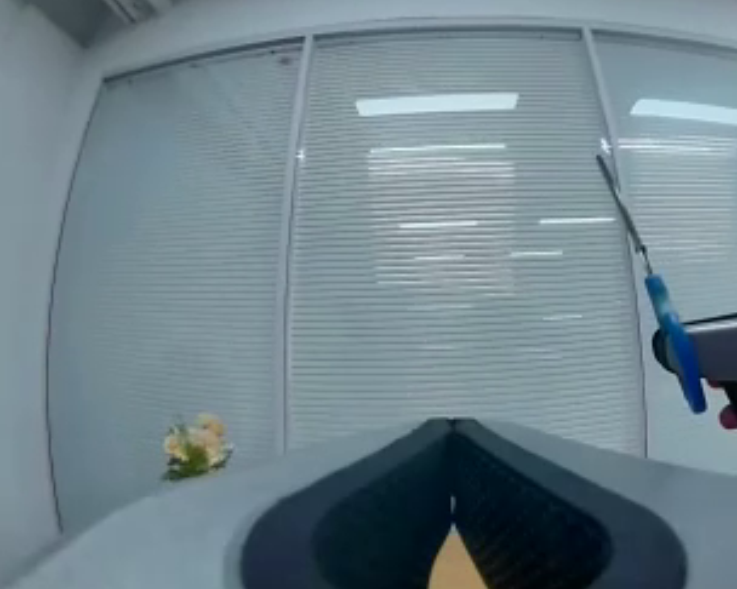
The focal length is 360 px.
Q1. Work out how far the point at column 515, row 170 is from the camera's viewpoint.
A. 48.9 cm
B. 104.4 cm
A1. B. 104.4 cm

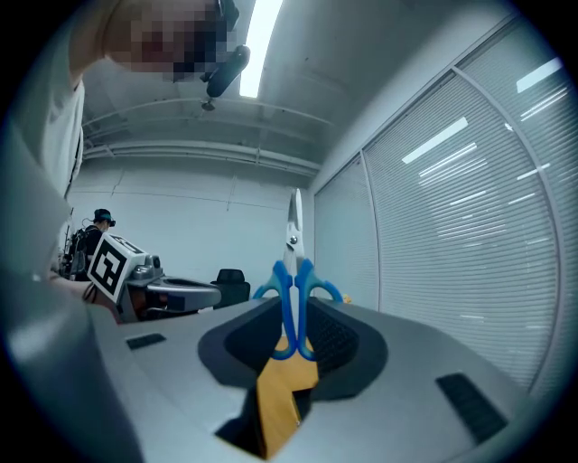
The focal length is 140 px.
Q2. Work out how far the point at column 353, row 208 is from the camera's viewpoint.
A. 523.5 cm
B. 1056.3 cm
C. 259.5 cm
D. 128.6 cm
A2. D. 128.6 cm

